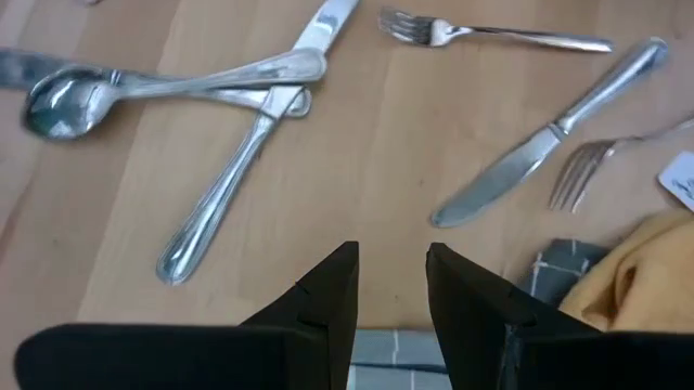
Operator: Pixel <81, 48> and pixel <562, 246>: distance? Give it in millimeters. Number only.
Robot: 321
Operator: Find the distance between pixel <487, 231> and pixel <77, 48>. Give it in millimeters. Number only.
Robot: 277
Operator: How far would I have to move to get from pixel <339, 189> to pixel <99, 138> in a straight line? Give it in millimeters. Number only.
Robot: 146
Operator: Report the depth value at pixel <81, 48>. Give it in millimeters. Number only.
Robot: 211
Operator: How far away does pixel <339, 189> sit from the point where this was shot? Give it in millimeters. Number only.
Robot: 218
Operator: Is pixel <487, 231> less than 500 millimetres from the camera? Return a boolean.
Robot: true
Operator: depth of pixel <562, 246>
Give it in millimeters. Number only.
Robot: 219
